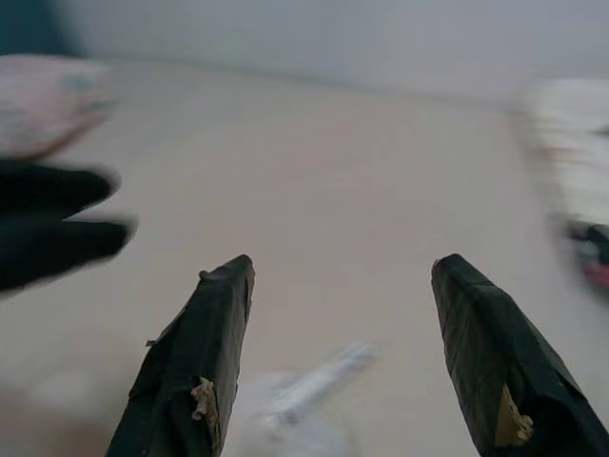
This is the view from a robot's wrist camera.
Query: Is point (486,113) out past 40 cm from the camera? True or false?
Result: True
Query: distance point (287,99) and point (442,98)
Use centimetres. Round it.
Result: 36
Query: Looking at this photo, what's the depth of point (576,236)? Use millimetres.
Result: 529
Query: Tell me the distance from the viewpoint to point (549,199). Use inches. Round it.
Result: 24
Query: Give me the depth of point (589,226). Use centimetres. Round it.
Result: 51
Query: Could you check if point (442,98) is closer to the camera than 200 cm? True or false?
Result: True
